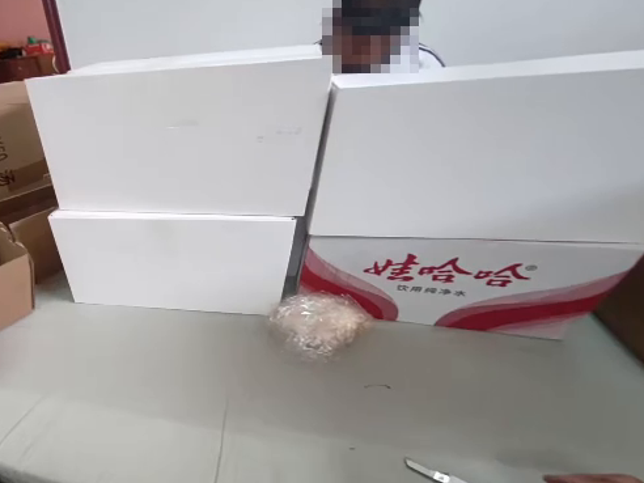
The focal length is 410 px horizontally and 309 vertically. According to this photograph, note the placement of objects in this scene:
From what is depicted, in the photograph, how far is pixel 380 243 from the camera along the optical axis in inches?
24.35

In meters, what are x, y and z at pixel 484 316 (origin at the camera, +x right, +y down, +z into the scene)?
(0.207, 0.142, 0.710)

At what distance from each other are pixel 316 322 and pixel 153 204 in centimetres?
30.9

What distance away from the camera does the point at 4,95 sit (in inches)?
24.49

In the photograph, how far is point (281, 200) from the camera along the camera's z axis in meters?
0.556

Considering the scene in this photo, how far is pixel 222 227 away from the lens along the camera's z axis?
22.30 inches

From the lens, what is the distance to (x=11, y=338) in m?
0.498

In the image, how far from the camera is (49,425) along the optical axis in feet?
1.290

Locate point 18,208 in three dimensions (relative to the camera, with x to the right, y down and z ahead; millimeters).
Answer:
(-593, -104, 709)

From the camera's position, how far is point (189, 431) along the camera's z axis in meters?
0.443

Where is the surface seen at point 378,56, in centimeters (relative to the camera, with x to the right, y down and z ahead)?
(10.7, -58.9, 122.0)

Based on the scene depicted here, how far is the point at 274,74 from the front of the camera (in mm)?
476

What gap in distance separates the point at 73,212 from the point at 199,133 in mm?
227

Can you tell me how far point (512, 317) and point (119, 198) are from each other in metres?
0.580

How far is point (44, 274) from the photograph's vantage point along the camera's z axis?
681 millimetres
